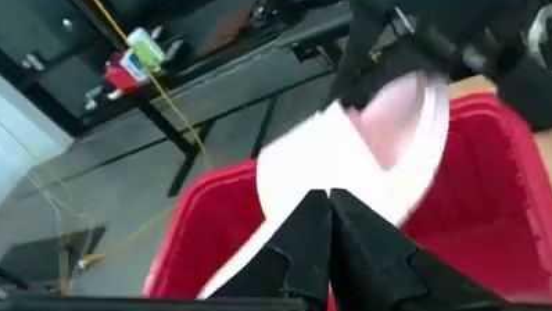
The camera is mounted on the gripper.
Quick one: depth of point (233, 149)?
320.0 cm.
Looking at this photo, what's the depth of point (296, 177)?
27.7 cm.
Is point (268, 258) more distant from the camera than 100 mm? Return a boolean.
False
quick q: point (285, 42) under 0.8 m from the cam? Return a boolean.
False
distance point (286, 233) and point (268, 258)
1.0 cm.
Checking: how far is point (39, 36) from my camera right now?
490.1 cm.
